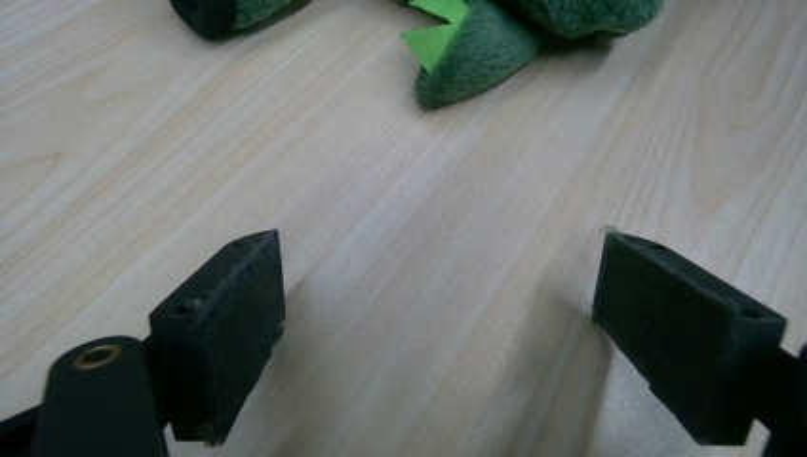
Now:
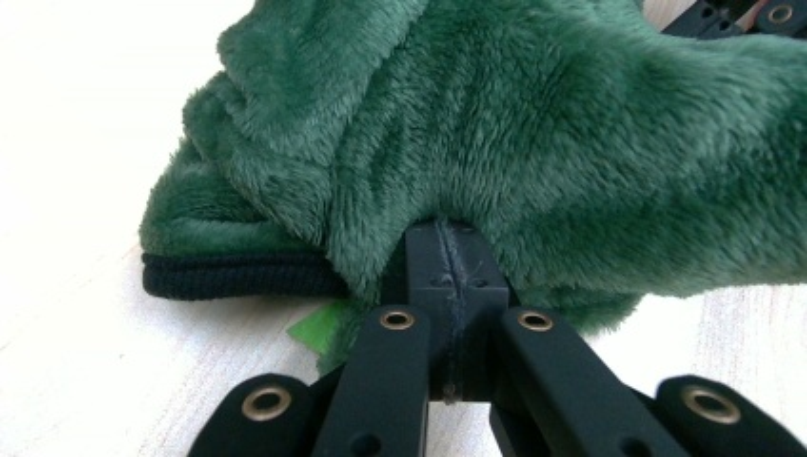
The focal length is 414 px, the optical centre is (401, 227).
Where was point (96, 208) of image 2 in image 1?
out of view
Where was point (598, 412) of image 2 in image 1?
on the gripper
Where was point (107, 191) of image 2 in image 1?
out of view
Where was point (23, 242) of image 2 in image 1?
out of view
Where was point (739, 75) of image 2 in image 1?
out of view
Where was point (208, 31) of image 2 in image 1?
out of view
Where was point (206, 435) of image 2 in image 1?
on the gripper
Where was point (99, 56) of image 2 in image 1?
out of view
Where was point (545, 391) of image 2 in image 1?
on the gripper
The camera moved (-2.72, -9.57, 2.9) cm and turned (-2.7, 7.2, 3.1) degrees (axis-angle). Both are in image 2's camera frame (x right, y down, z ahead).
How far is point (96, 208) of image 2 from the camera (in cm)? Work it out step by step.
In image 1: out of view, so can't triangulate
Estimated depth ~ 12.0 cm
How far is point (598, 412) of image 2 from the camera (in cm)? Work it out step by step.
In image 1: it moves with the camera, so can't triangulate
Estimated depth ~ 5.1 cm
